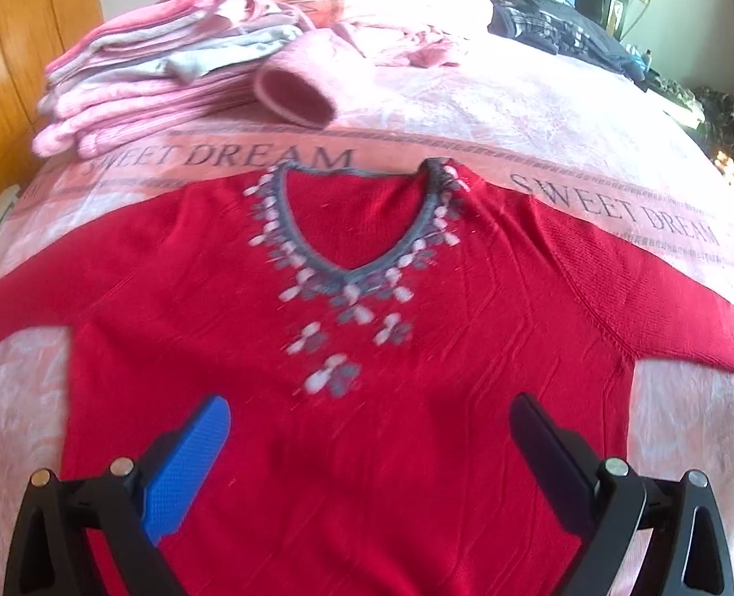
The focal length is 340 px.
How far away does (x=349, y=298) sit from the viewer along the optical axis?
0.781ft

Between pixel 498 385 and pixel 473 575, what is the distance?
0.124m

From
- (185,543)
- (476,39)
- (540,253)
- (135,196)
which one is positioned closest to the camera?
(185,543)

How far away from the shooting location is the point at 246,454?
178mm

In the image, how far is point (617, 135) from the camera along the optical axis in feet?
1.484

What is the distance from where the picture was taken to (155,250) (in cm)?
26.3

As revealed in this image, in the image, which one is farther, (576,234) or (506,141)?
(506,141)

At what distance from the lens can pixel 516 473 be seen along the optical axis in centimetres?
17.4

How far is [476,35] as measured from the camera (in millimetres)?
689

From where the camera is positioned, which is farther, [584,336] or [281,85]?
[281,85]

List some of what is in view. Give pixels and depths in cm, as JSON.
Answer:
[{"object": "red knitted sweater", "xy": [369, 438], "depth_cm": 18.6}]

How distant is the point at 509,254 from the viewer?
263 millimetres

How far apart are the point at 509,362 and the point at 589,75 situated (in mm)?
1025

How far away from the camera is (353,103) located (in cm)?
41.2

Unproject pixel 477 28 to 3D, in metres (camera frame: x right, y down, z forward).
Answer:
(0.300, -0.739, 0.674)

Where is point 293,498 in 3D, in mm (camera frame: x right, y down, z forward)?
(-42, 114, 166)

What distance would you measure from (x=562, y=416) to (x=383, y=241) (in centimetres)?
18.9

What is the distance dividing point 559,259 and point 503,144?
19.7 centimetres
